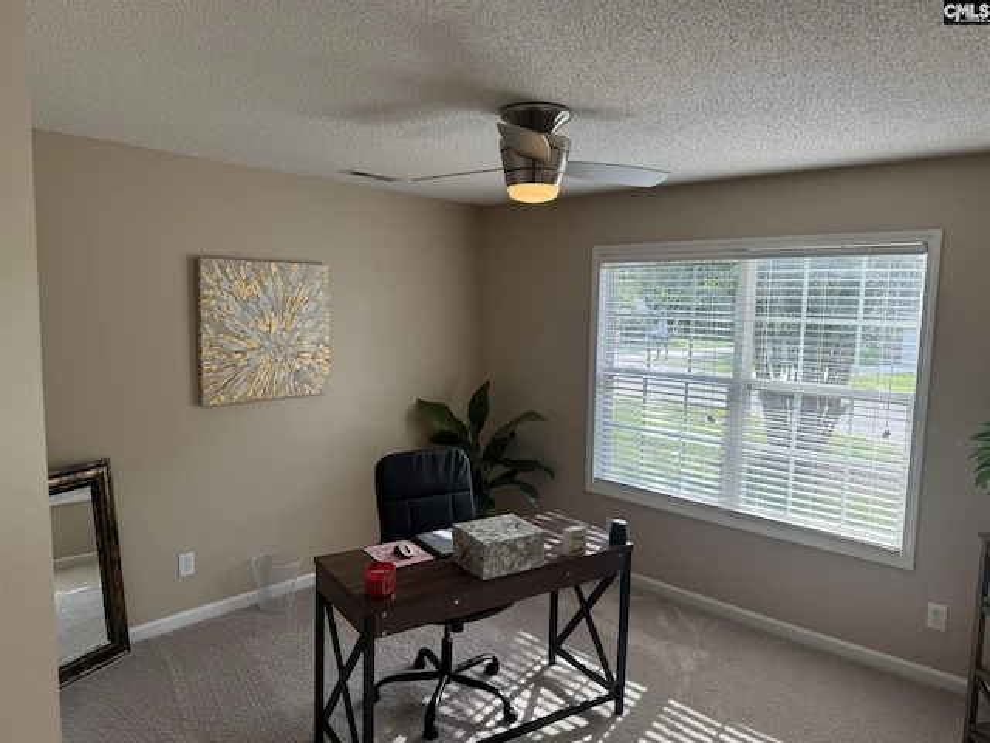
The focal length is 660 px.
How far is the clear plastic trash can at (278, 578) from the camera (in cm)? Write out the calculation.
Endpoints: (275, 552), (275, 612)
Physical size: about 33.4 cm
Size in pixels = 612 - 552 = 60 px
Distance = focal length * physical size / size in pixels = 660 * 33.4 / 60 = 367.4 cm
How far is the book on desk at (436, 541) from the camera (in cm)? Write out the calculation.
Endpoints: (414, 540), (453, 540)
Physical size: about 15.3 cm
Size in pixels = 453 - 414 = 39 px
Distance = focal length * physical size / size in pixels = 660 * 15.3 / 39 = 258.9 cm
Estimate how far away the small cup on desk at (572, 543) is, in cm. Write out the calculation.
Endpoints: (574, 525), (574, 556)
Physical size: about 12.3 cm
Size in pixels = 556 - 525 = 31 px
Distance = focal length * physical size / size in pixels = 660 * 12.3 / 31 = 261.9 cm
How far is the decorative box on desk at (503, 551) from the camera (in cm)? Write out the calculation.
Endpoints: (451, 556), (545, 536)
Physical size: about 34.8 cm
Size in pixels = sqrt((545 - 451)^2 + (556 - 536)^2) = 96 px
Distance = focal length * physical size / size in pixels = 660 * 34.8 / 96 = 239.2 cm
